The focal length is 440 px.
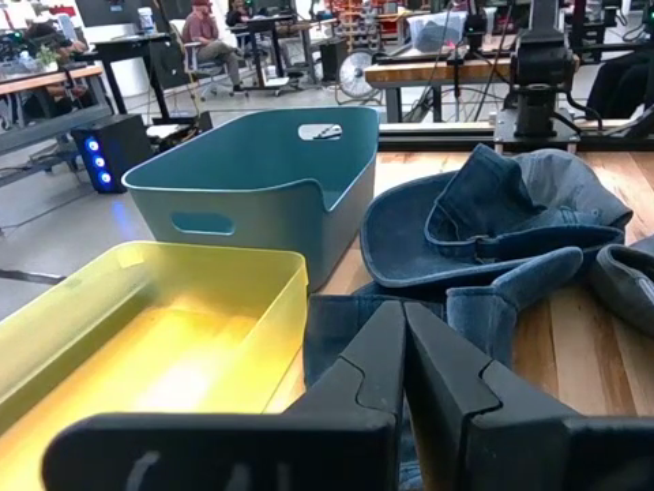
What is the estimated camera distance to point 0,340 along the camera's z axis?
0.329m

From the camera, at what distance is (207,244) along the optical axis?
1.287 ft

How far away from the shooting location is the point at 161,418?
3.6 centimetres

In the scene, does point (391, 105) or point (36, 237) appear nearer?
point (391, 105)

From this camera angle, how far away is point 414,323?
0.090 meters

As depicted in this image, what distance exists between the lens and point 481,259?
0.377 m

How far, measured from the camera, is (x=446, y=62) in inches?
64.34

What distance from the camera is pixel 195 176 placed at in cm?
49.8

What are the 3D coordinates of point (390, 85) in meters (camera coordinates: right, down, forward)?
(0.253, -0.634, 1.736)

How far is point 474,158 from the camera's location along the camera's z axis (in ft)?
1.425

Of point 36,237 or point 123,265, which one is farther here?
point 36,237

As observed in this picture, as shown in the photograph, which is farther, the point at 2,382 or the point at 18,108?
the point at 18,108

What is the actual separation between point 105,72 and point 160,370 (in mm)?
4137

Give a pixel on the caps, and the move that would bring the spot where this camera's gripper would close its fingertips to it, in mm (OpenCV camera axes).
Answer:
(502, 217), offset (158, -48, 326)

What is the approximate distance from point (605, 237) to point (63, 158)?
13.881 ft

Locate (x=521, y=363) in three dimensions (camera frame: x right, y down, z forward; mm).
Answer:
(139, 85, 304)

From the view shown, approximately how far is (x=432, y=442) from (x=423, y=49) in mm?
2057

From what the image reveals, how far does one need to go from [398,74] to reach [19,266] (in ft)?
7.750
